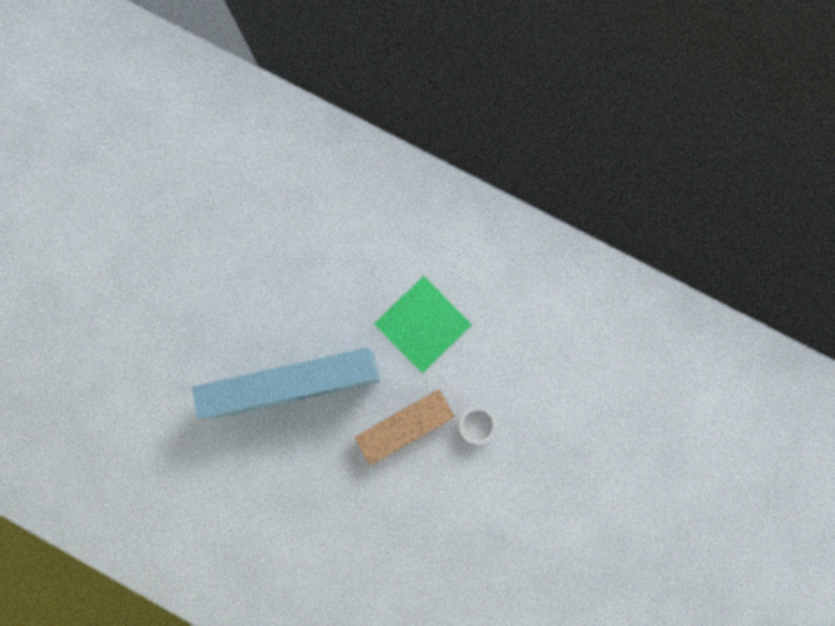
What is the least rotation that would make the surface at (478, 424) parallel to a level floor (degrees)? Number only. 1
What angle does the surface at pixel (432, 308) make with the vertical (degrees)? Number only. 90
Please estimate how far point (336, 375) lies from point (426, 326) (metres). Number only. 0.121
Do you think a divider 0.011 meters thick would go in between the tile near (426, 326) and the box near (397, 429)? Yes.
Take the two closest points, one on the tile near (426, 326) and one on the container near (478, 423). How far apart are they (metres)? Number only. 0.054
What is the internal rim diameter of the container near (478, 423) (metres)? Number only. 0.028
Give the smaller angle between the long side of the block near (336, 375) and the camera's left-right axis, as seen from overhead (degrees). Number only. 12
